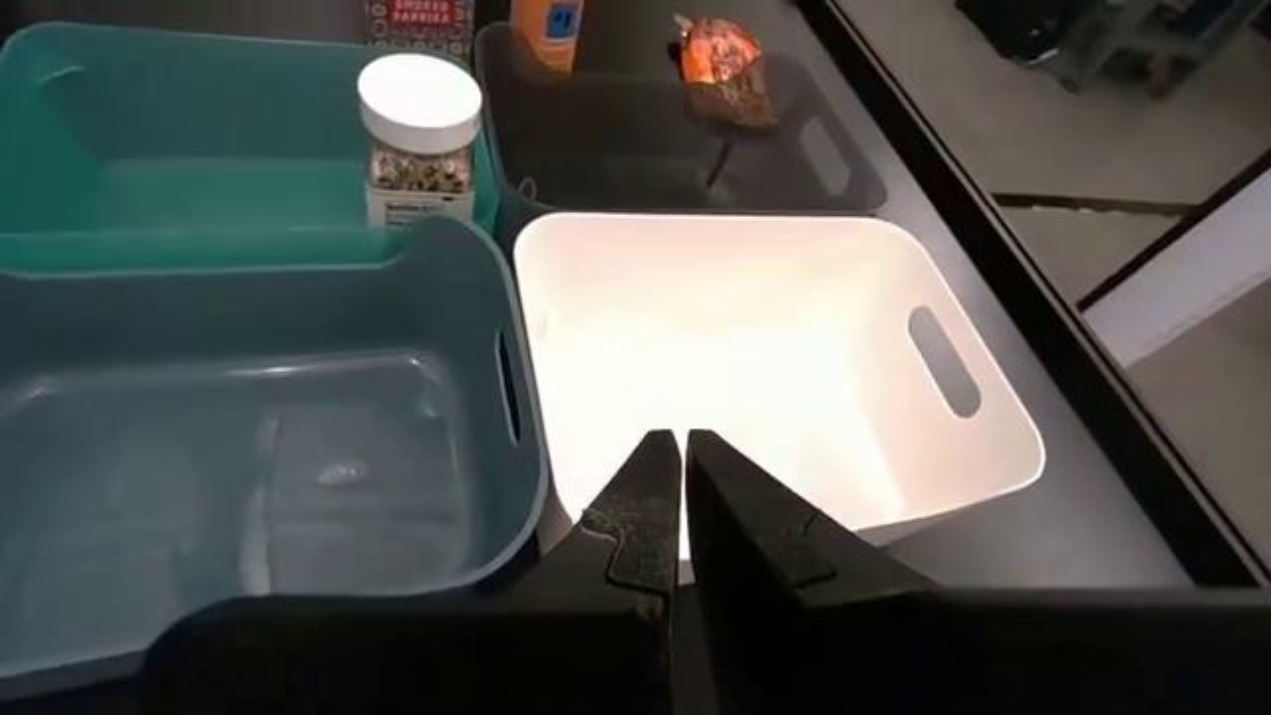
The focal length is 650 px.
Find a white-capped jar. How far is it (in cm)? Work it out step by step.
Location: (418, 90)
Opposite edges: (417, 54), (428, 211)
Size in pixels = √((428 − 417)² + (211 − 54)²) = 157 px
Physical size ≈ 5.9 cm
Distance = focal length × physical size ÷ size in pixels = 650 × 5.9 ÷ 157 = 24.4 cm
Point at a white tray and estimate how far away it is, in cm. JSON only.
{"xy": [725, 324], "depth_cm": 34.4}
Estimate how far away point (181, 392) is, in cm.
25.9
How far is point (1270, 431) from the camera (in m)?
1.818
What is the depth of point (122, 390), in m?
0.254
